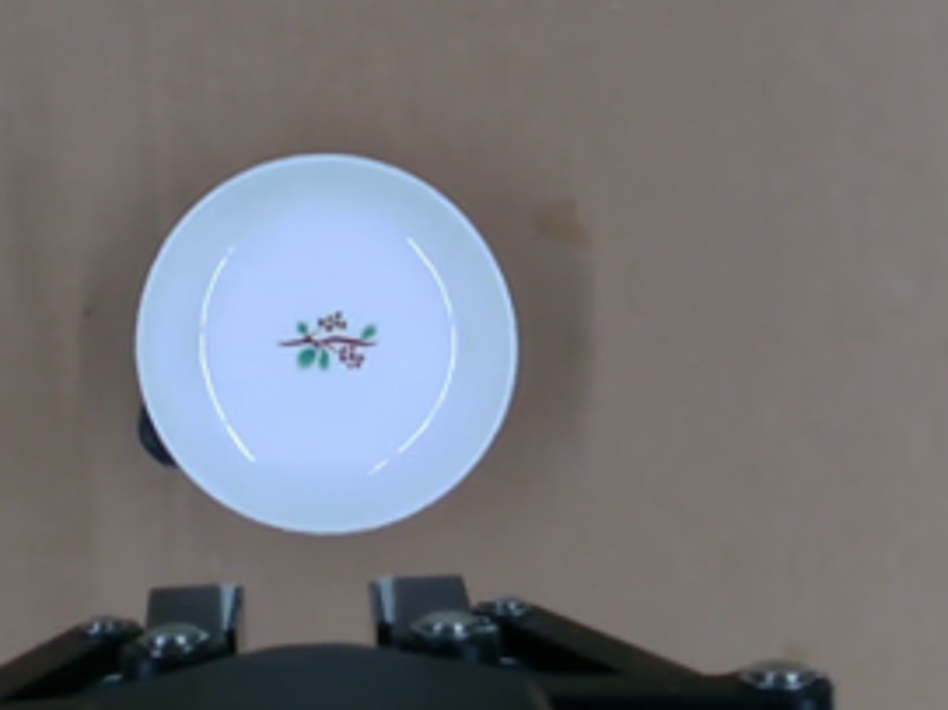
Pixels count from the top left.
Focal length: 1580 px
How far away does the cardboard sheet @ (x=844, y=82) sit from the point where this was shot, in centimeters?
43.1 cm

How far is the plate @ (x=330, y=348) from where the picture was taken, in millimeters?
435 mm

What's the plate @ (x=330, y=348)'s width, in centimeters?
10.3 cm

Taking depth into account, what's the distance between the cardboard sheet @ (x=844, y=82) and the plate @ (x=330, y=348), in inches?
6.2 in

